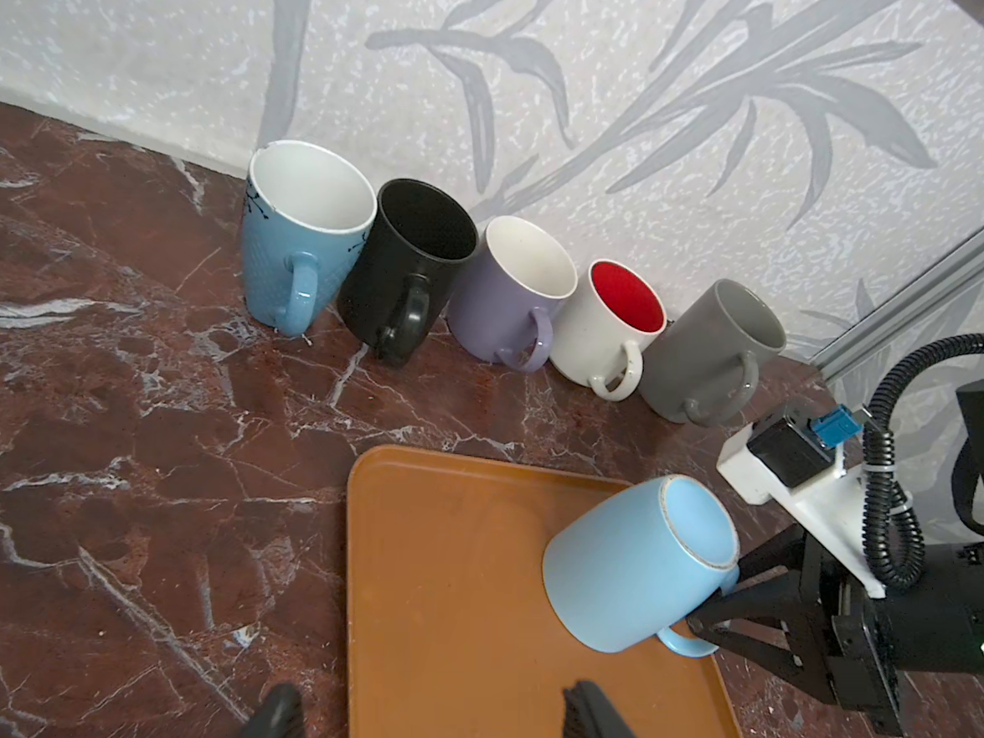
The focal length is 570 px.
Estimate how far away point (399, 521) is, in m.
0.37
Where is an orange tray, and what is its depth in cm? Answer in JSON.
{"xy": [462, 649], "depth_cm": 33.6}
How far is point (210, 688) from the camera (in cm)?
27.5
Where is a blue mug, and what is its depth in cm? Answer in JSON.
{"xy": [311, 198], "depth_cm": 40.1}
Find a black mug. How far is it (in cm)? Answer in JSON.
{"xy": [417, 255], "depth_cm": 38.1}
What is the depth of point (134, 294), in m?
0.38
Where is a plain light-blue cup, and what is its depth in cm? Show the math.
Location: (646, 554)
Edge pixels: (543, 558), (737, 569)
Apparent size = sqrt((737 - 543)**2 + (569 - 558)**2) = 194 px
True size ~ 11.8 cm
Distance from the camera = focal length * true size / apparent size = 570 * 11.8 / 194 = 34.7 cm
